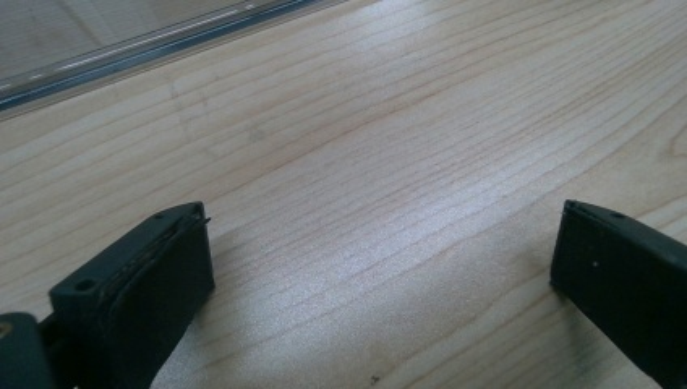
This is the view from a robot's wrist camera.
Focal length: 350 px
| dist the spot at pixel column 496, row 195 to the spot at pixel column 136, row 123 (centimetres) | 12.1 |
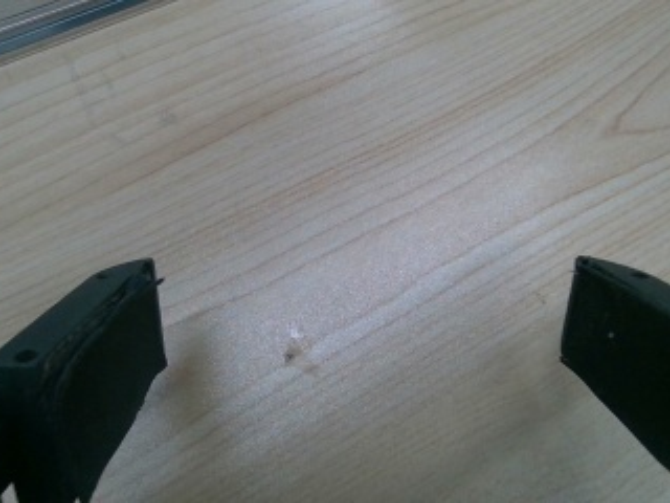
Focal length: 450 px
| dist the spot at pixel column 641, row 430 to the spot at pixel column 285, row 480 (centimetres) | 6.8 |
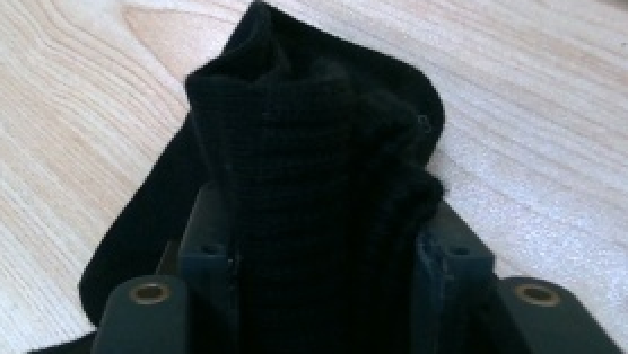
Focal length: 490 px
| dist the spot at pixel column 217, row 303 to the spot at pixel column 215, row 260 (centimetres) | 0.7 |
